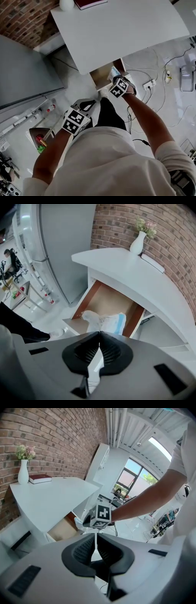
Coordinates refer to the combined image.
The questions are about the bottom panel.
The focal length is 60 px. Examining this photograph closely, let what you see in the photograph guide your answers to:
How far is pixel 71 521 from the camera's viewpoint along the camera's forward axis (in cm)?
58.8

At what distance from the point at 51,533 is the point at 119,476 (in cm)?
314.1

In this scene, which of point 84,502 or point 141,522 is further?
point 141,522

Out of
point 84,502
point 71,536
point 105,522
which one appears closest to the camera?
point 105,522

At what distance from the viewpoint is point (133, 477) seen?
2.653 m

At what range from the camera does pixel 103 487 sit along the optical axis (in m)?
2.839

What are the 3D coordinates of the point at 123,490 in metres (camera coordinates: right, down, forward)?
(1.430, -0.855, 2.996)

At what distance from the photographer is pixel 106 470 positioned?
2.473m

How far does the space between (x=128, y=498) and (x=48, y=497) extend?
128.70 inches

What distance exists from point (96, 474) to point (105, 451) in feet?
2.800

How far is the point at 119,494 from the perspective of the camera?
2822 mm

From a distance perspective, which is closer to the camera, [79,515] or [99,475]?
[79,515]

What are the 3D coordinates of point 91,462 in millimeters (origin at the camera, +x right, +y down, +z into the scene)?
(-176, -1336, 1520)

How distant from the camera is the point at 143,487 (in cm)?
272.0

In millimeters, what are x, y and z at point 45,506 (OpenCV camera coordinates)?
(-298, 2, 259)

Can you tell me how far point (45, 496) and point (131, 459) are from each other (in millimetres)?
3703

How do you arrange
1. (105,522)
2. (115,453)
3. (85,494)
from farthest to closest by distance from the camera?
(115,453) > (85,494) > (105,522)

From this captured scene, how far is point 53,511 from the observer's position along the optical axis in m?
0.265

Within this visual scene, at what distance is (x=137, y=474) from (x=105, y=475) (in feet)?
5.851

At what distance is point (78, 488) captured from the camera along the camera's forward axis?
67.7cm

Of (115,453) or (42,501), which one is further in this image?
(115,453)

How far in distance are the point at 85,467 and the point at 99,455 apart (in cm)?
55.3

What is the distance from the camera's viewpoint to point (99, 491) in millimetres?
1891
